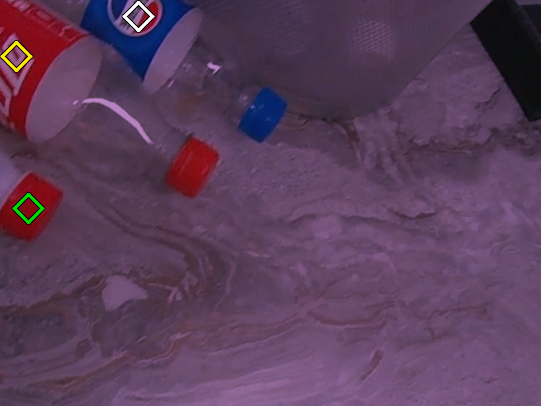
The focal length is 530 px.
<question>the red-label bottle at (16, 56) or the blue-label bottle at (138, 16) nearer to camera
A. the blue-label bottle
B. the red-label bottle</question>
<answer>B</answer>
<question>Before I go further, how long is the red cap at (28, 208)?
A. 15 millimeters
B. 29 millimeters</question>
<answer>B</answer>
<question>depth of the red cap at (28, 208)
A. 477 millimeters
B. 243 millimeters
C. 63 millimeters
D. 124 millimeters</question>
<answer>B</answer>
